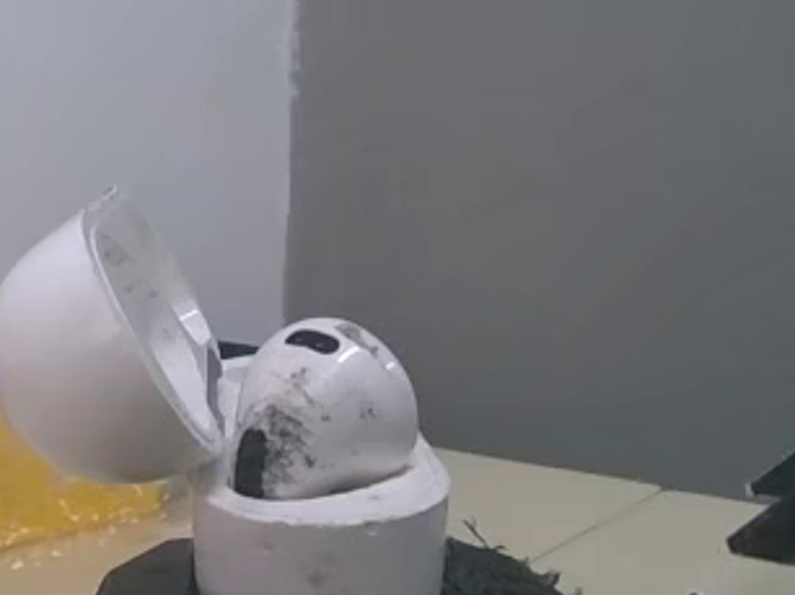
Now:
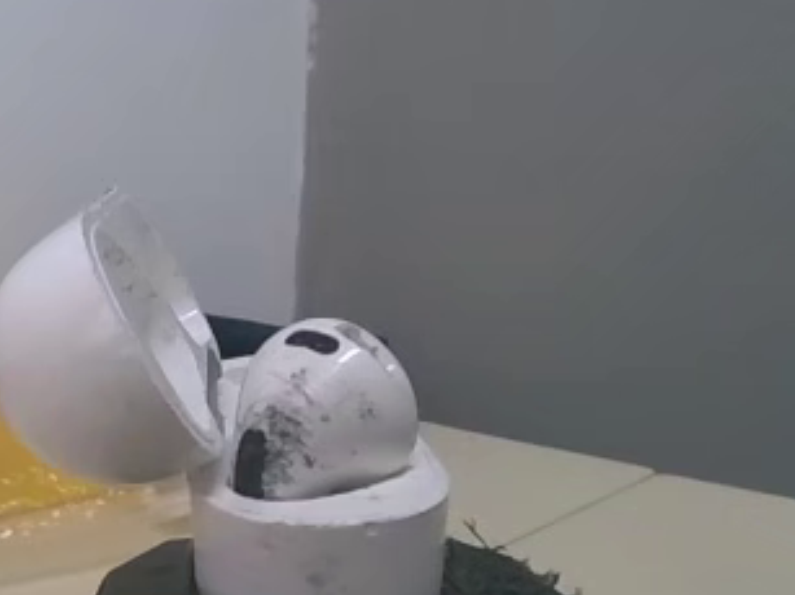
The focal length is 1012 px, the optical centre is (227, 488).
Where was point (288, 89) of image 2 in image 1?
[274, 115]
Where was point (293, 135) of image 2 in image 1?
[280, 161]
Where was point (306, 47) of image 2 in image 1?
[291, 74]
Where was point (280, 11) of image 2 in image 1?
[265, 38]
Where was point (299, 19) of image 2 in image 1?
[283, 45]
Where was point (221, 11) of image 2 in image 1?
[207, 38]
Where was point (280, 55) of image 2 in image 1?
[266, 81]
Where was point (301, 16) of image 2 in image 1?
[285, 43]
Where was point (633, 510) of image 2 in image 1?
[649, 526]
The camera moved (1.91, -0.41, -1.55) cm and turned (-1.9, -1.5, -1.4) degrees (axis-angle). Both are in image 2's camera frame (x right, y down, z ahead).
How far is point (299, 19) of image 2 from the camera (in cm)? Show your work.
In image 1: (283, 45)
Lens distortion: small
Corrected for the turn = (283, 45) rotated by (1.9, 1.5, 1.4) degrees = (322, 5)
Disparity in x = 322 - 299 = 23 px
Pixels from centre = 322 - 227 = 95 px
Depth = (focal length * move right - pixels from centre * move ahead) / disparity = (1012 * 1.91 - 95 * (-1.55)) / 23 = (1932.92 - (-147.25)) / 23 = 2080.17 / 23 = 90.4 cm
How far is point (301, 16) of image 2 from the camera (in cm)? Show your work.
In image 1: (285, 43)
Lens distortion: small
Corrected for the turn = (285, 43) rotated by (1.9, 1.5, 1.4) degrees = (324, 3)
Disparity in x = 324 - 301 = 23 px
Pixels from centre = 324 - 227 = 97 px
Depth = (focal length * move right - pixels from centre * move ahead) / disparity = (1012 * 1.91 - 97 * (-1.55)) / 23 = (1932.92 - (-150.35)) / 23 = 2083.27 / 23 = 90.6 cm
